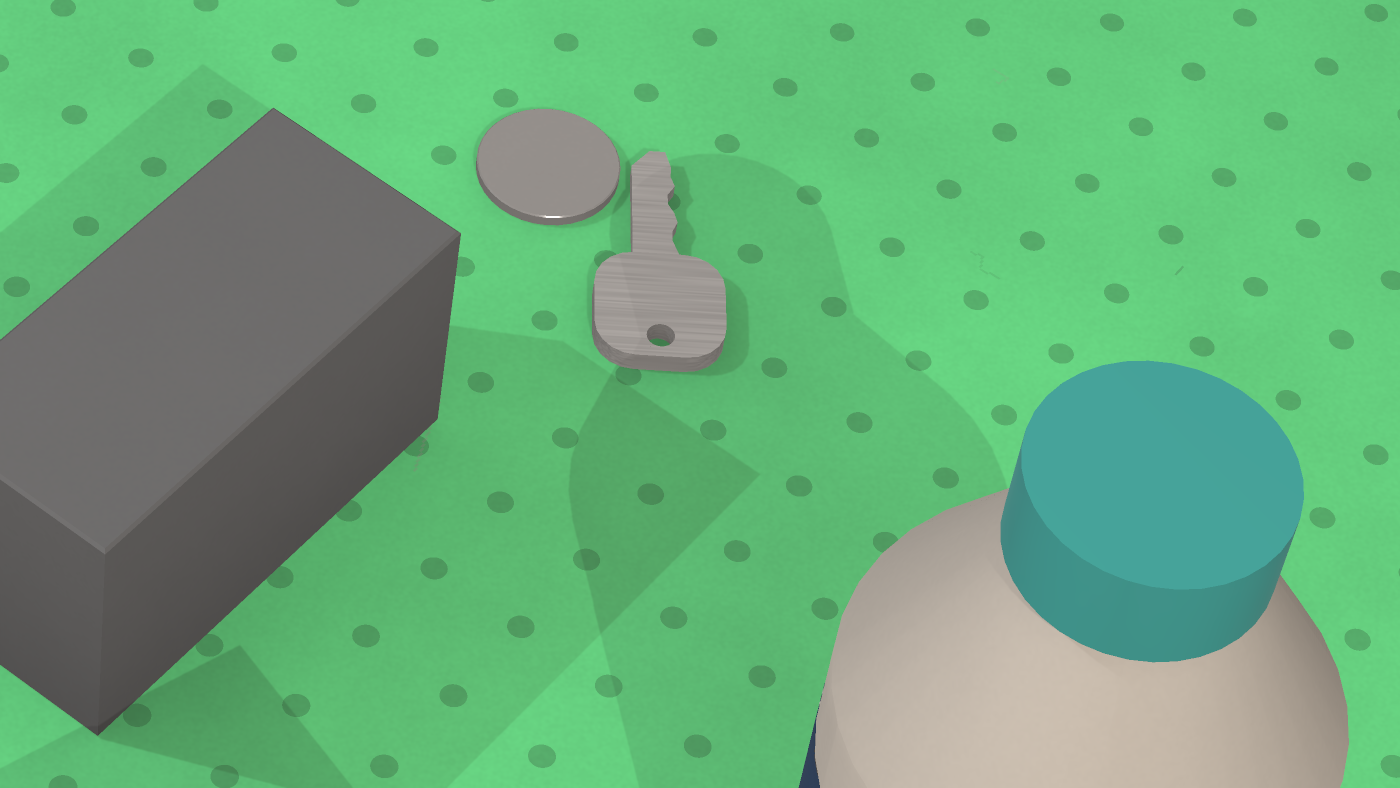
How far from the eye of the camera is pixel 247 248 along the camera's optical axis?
0.636 metres

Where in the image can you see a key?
(657, 287)

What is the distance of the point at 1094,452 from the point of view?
510 mm

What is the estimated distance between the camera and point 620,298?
687mm

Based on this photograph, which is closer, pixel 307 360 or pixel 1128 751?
pixel 1128 751

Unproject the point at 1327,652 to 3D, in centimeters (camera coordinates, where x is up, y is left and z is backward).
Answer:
(-2.9, -7.0, -54.6)

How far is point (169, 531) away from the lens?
0.617m

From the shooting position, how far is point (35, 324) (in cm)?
62.4

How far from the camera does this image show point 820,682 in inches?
25.77

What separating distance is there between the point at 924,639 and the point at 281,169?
0.501 ft

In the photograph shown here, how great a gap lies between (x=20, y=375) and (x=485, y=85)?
0.117 m

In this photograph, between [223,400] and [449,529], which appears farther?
[449,529]

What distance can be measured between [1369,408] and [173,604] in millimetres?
177

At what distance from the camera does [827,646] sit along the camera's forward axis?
0.658 meters

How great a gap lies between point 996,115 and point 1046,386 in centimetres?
5.1

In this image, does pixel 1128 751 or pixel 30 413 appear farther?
pixel 30 413

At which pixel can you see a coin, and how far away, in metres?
(548, 166), 0.702 metres

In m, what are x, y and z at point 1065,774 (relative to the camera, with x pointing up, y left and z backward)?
(-0.040, -0.039, -0.518)

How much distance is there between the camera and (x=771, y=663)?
0.655m
